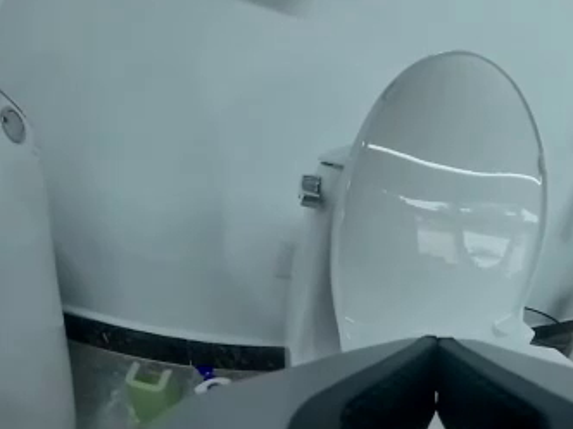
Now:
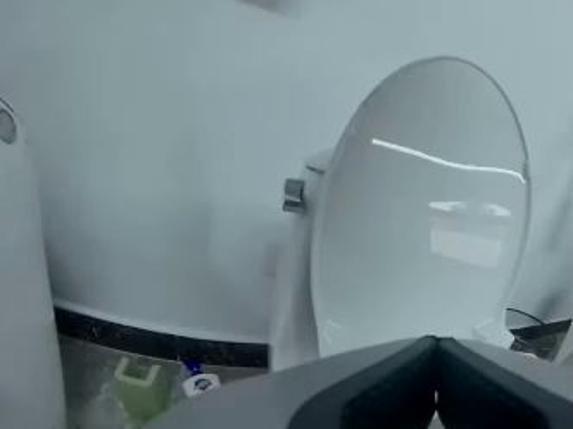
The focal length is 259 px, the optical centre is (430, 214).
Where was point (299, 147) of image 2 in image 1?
[314, 147]
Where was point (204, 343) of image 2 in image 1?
[217, 347]
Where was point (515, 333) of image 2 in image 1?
[534, 331]
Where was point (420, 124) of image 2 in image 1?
[436, 120]
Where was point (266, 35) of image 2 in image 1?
[275, 36]
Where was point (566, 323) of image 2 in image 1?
out of view
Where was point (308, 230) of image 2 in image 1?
[327, 225]
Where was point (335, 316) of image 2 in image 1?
[355, 314]
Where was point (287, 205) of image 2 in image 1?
[305, 200]
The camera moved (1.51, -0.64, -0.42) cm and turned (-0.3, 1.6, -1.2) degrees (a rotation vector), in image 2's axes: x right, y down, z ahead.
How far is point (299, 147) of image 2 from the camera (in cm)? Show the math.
Same point in image 1: (314, 147)
Lens distortion: too large to triangulate
Depth by eye ≈ 50.1 cm
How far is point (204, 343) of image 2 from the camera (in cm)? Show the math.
Same point in image 1: (217, 347)
Lens distortion: too large to triangulate
Depth by eye ≈ 48.9 cm
